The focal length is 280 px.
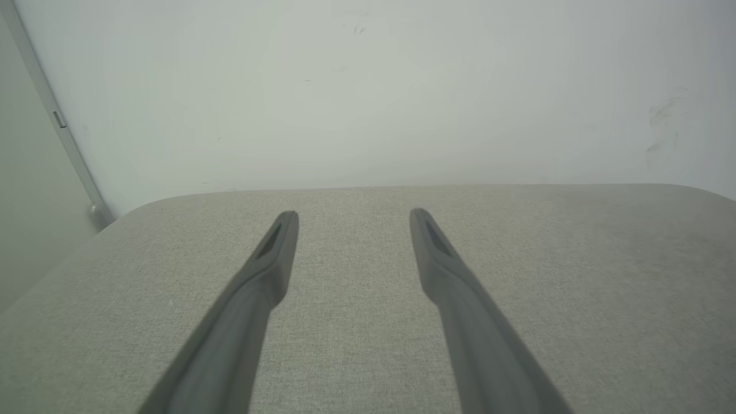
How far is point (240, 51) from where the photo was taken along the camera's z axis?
55.9cm

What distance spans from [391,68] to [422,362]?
538 millimetres

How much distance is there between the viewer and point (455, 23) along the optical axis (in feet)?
1.80

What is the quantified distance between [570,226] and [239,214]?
0.46m

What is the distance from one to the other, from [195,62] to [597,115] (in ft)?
2.94

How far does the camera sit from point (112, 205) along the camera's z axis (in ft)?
2.33

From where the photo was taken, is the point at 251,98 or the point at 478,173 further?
the point at 478,173

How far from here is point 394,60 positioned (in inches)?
22.67

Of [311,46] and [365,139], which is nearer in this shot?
[311,46]

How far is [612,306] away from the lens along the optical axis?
253mm

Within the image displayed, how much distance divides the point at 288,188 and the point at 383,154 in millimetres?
245

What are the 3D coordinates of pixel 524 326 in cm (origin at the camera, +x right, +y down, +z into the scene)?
(13.5, 11.3, 23.8)

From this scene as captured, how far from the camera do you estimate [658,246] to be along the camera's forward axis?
32.7 cm

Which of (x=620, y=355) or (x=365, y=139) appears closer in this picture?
(x=620, y=355)

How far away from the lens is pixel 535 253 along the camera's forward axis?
31.9 centimetres

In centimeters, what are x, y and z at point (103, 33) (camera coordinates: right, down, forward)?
(-52.9, -32.5, 53.3)

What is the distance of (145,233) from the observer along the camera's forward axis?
1.235 ft
